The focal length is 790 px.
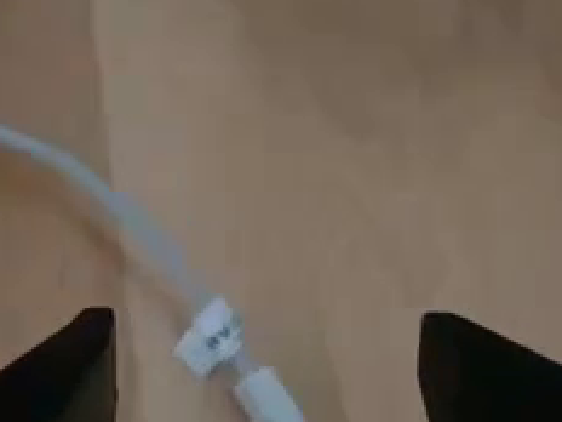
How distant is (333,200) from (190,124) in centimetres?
4.0

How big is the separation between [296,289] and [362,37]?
82 millimetres

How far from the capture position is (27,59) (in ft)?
0.633

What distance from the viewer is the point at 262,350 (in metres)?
0.174

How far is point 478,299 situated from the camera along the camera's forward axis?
19.5 cm

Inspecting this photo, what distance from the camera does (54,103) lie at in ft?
0.620

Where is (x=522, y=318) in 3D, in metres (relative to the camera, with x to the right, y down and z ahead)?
(0.057, 0.026, 0.195)

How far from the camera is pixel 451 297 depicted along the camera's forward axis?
193 millimetres

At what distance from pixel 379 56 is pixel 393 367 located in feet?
0.294

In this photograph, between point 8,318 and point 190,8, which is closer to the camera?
point 8,318

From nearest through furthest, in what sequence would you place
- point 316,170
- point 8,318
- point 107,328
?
point 107,328
point 8,318
point 316,170

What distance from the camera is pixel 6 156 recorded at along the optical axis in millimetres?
179

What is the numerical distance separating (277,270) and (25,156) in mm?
65

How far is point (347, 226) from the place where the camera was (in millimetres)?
195

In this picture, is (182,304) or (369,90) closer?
(182,304)

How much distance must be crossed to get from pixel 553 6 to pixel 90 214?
161 millimetres

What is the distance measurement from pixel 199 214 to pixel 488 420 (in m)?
0.108

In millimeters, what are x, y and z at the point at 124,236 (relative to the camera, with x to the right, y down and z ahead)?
(-36, 6, 178)

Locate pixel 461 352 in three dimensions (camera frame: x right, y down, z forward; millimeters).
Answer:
(21, 16, 94)

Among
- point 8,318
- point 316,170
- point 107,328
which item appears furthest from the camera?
point 316,170

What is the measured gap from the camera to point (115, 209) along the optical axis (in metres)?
0.180

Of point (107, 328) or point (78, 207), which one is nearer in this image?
point (107, 328)

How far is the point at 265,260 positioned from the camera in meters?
0.184
